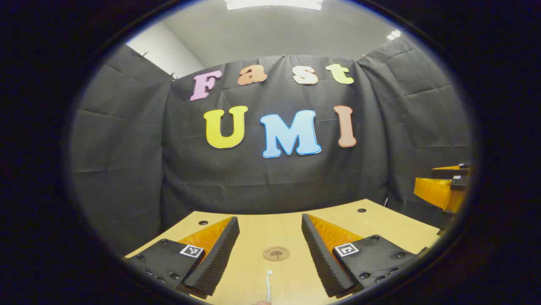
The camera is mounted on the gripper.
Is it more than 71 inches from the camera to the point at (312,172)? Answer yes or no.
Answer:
no
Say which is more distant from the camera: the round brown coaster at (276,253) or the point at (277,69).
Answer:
the point at (277,69)
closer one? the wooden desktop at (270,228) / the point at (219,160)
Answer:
the wooden desktop at (270,228)
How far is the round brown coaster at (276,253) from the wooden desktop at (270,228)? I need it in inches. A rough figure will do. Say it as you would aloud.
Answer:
nine inches
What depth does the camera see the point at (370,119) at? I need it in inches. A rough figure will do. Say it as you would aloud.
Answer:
thirty-three inches
